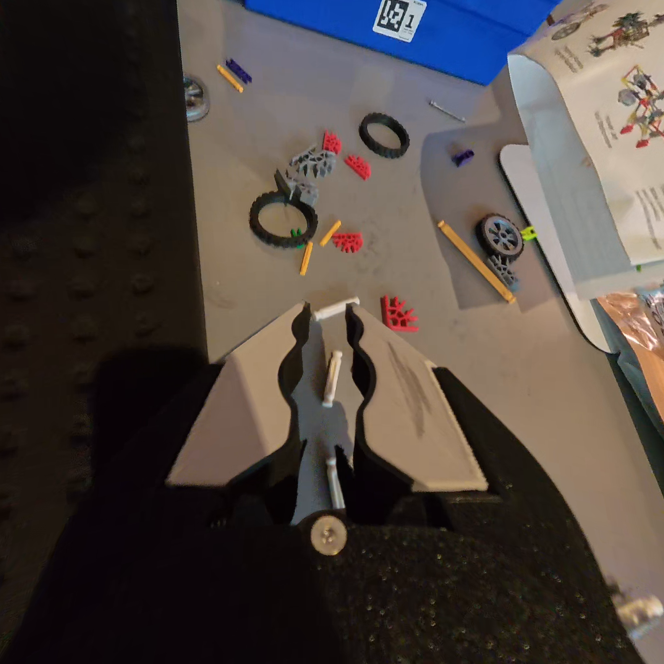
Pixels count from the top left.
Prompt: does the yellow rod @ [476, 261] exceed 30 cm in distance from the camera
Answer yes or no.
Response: no

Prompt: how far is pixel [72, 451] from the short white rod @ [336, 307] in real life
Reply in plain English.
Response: About 14.5 cm, straight-line.

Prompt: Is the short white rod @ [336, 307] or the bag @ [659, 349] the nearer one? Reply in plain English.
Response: The short white rod.

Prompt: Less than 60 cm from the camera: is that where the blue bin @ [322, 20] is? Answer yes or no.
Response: yes

